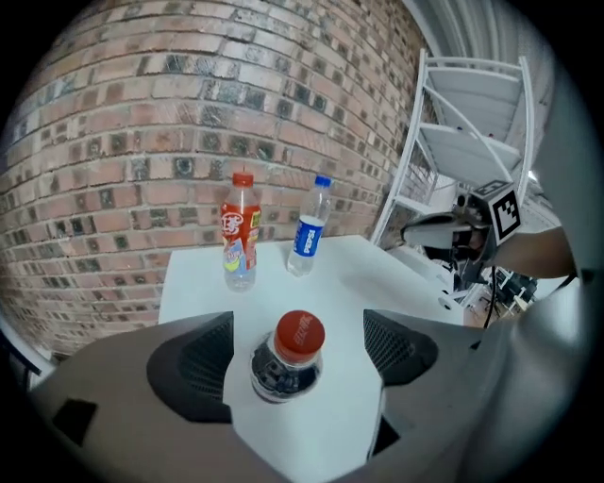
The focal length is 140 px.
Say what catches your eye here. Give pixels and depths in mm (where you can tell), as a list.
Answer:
- brick wall (188, 113)
- white table (339, 274): 416 mm
- plastic bottle (289, 357): 66 mm

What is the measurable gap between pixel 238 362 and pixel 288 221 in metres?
0.412

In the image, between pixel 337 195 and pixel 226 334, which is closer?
pixel 226 334

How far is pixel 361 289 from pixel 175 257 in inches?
20.63

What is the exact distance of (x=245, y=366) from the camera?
16.6 cm

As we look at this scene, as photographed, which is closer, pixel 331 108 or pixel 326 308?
pixel 326 308

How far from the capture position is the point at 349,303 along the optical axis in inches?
12.68

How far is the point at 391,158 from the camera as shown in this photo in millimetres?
612

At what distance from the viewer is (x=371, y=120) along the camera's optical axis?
44.2 cm

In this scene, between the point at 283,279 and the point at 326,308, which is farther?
the point at 283,279

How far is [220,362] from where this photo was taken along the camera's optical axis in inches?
2.31

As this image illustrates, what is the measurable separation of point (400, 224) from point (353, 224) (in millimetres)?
681

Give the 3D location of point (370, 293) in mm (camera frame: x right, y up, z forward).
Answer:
(194, -154, 365)

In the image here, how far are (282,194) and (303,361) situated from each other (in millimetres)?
426

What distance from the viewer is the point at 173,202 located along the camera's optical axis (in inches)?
10.93

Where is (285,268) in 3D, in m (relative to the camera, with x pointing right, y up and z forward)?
(-0.045, -0.081, 0.391)

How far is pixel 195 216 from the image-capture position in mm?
325

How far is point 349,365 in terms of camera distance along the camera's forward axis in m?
0.192
